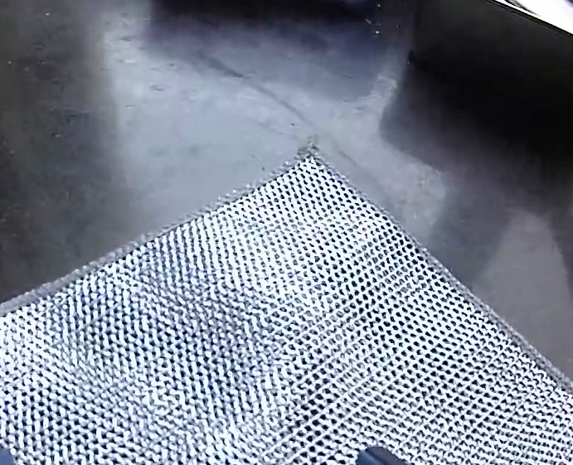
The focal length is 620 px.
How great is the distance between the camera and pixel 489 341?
221 mm

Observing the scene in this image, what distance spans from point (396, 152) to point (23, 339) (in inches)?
7.17

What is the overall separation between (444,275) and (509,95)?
12.8cm

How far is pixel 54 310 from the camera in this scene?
211 millimetres

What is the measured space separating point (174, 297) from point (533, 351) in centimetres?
13.7

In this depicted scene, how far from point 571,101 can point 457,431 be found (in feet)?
0.617

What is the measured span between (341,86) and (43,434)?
0.219m

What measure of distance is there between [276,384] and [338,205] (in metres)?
0.088

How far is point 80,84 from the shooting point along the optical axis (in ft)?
0.972

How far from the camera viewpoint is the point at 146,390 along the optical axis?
196mm

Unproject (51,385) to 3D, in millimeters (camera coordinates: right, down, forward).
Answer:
(-79, 51, 192)

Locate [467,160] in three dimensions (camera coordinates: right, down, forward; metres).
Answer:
(0.087, -0.036, 0.287)

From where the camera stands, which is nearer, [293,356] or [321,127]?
[293,356]

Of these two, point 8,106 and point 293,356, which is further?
point 8,106

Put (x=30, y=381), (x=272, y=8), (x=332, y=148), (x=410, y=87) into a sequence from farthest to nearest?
(x=272, y=8) > (x=410, y=87) > (x=332, y=148) > (x=30, y=381)

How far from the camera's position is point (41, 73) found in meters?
0.301

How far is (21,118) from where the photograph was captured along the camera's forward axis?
0.277 meters

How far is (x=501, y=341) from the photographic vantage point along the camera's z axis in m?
0.221

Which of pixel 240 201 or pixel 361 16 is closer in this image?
pixel 240 201

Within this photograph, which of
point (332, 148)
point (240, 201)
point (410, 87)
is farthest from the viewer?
point (410, 87)

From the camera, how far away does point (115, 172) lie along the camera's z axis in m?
0.259

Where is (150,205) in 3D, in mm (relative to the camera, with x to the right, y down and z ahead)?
(-55, -12, 249)

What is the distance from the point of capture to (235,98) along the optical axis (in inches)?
11.69
